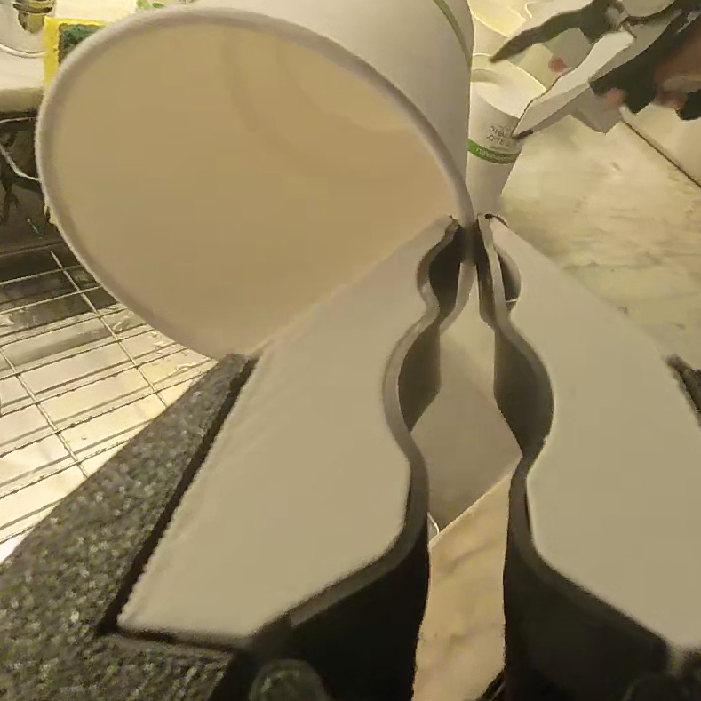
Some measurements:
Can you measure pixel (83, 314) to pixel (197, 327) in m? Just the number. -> 0.512
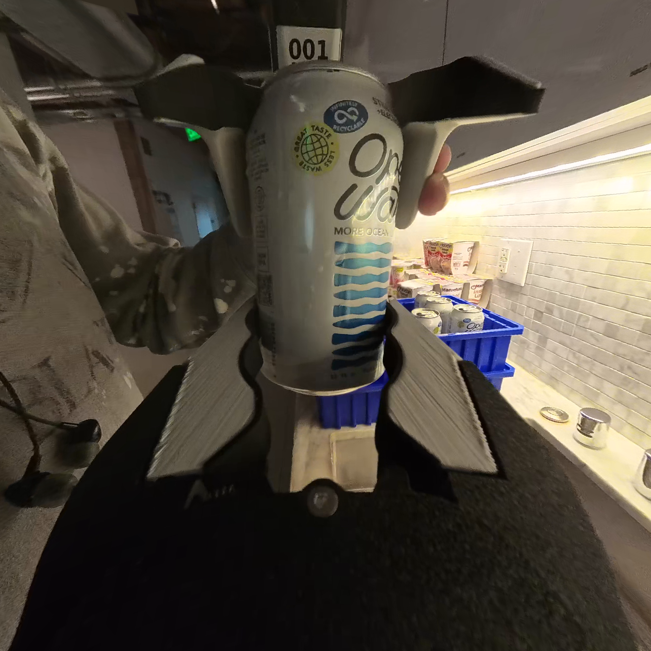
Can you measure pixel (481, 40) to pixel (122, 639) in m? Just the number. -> 0.539
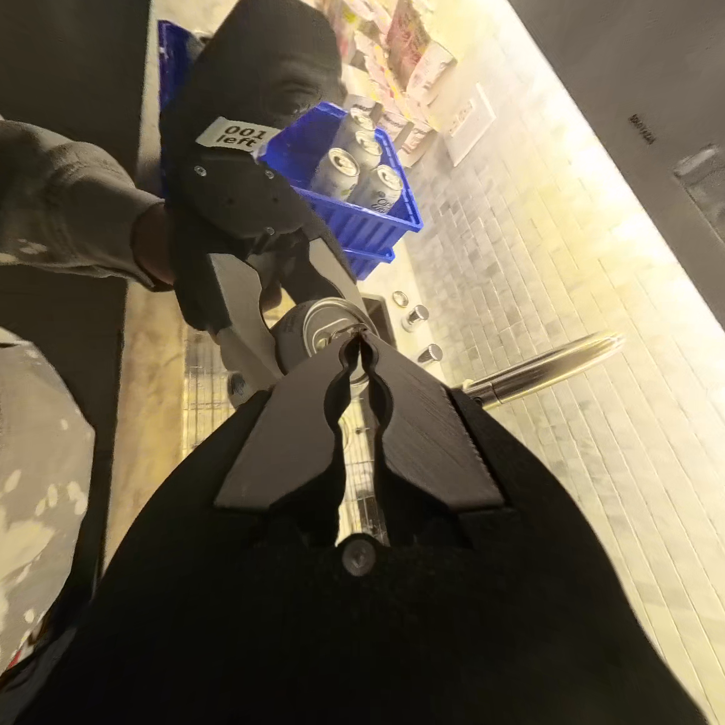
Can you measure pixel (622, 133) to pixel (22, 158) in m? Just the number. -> 0.362
